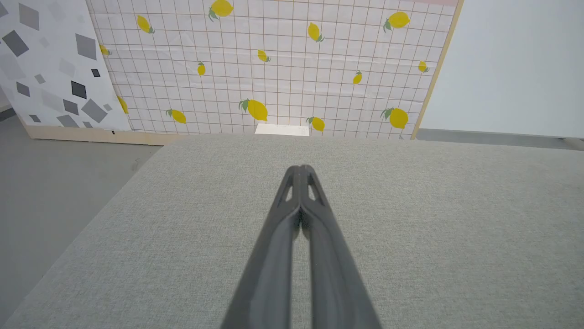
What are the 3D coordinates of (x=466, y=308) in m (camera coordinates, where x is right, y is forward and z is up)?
(0.142, 0.172, -0.123)

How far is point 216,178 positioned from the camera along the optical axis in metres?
0.310

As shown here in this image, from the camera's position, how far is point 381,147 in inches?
15.44

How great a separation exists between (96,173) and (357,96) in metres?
1.012

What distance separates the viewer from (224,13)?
27.29 inches

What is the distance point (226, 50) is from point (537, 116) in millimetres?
1430

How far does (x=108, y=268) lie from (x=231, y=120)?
735 millimetres

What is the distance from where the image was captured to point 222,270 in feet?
0.669

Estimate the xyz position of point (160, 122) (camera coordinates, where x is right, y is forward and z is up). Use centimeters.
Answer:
(-52.6, 90.2, 13.8)

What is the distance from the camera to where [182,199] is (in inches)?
10.95

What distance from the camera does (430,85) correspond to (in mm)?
797

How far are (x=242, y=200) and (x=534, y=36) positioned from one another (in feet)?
4.219

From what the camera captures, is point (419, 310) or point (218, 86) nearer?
point (419, 310)

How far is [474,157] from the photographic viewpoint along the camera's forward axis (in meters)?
0.378

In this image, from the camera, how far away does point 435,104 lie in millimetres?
1001

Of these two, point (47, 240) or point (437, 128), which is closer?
point (47, 240)

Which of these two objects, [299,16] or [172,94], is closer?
[299,16]

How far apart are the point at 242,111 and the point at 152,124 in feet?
1.255

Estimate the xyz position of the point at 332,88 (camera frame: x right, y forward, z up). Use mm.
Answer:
(154, 817, 246)

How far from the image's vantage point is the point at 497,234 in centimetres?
23.5

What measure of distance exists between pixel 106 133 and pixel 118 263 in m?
0.971

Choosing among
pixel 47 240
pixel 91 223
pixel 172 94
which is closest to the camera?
pixel 91 223

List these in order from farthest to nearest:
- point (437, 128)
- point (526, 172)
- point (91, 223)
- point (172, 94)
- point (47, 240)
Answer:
point (437, 128), point (172, 94), point (47, 240), point (526, 172), point (91, 223)
